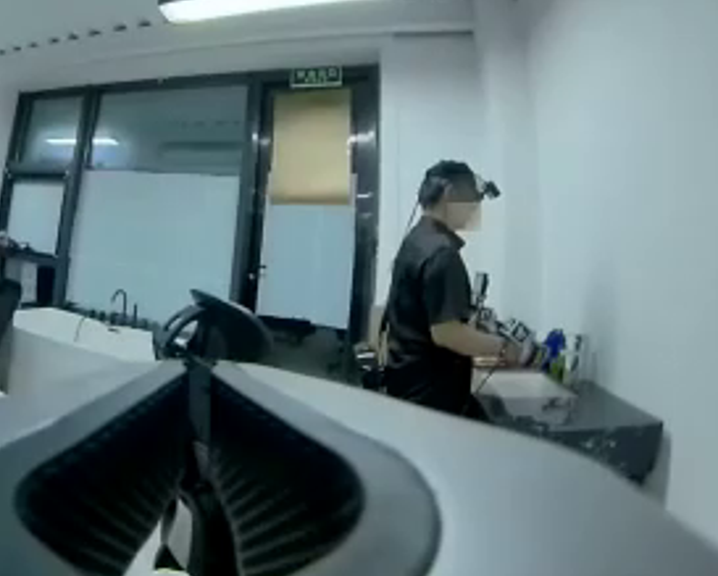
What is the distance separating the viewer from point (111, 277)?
278.9cm

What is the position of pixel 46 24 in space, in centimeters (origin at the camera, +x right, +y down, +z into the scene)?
(-233.1, -198.9, 192.5)

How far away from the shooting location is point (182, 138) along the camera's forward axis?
2.727 meters

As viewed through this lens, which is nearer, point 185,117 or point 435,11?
point 435,11

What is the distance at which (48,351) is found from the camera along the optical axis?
202.6cm

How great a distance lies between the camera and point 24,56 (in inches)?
87.85

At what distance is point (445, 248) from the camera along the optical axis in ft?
4.330

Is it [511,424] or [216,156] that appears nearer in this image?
[511,424]

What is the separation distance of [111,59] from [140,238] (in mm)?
1521

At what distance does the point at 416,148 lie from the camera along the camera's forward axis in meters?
2.405

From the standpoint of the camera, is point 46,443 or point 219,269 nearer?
point 46,443

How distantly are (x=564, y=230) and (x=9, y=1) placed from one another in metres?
3.723

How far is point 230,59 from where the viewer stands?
245.8 centimetres

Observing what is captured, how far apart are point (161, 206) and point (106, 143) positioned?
2.804 feet

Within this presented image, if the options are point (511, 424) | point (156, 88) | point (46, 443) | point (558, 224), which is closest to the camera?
point (46, 443)

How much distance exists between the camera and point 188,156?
273.7 centimetres

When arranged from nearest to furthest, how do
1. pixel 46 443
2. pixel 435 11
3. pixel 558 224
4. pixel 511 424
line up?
pixel 46 443
pixel 511 424
pixel 558 224
pixel 435 11

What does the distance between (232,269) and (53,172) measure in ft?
6.454

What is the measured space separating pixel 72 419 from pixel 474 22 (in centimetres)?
284.8

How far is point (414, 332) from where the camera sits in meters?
1.422

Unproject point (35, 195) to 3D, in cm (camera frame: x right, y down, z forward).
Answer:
(-291.6, -70.7, 274.5)

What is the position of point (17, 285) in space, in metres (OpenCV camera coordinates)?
(-1.507, 0.087, 1.378)

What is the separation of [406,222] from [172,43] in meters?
2.075
